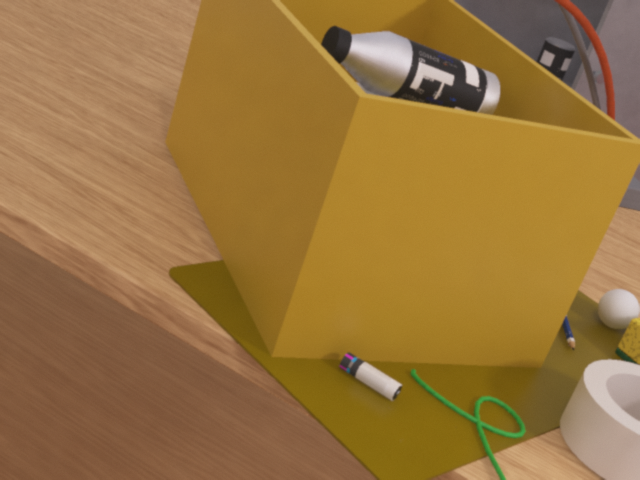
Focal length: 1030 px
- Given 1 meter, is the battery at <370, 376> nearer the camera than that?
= yep
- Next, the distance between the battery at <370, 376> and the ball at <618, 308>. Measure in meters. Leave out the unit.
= 0.329
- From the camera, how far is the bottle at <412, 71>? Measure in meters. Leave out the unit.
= 0.883
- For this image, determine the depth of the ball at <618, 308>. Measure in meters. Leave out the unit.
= 0.999
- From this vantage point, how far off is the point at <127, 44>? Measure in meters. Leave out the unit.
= 1.342
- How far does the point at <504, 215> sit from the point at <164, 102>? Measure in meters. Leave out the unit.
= 0.536
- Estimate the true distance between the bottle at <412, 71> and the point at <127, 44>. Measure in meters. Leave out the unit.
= 0.576
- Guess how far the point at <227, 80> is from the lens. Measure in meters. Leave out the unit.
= 0.937
